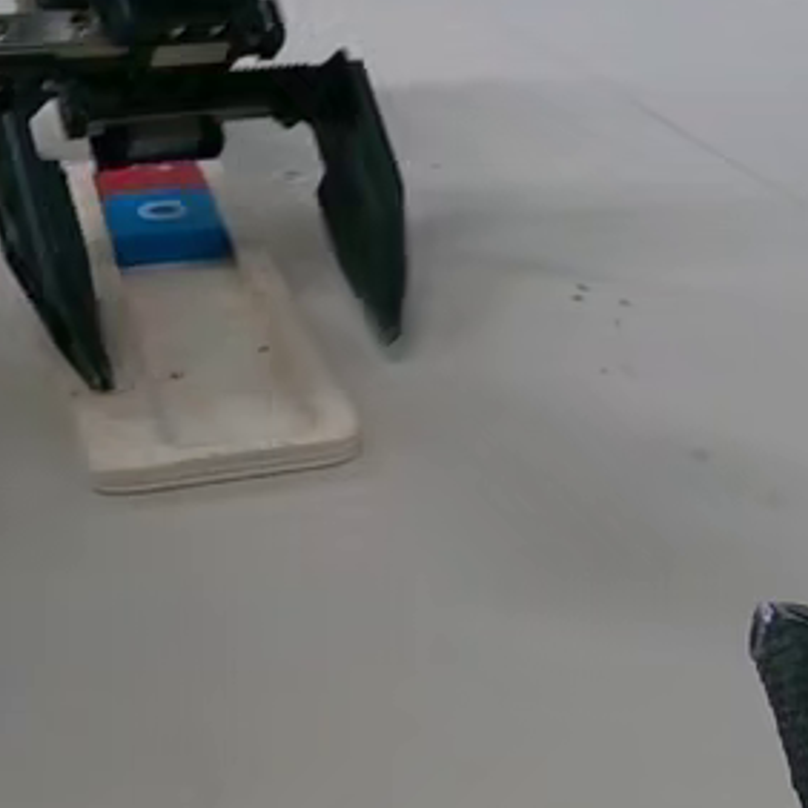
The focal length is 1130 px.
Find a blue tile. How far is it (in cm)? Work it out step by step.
Pixel: (167, 233)
Edge pixels: (109, 232), (220, 222)
Apparent size = √((220 - 109)² + (232 - 222)²) = 111 px
Actual size ≈ 3.2 cm
Distance from the camera = focal length · actual size / apparent size = 1130 · 3.2 / 111 = 32.6 cm
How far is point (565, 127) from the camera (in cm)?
39.3
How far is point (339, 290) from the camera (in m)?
0.301
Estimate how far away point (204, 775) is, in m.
0.181
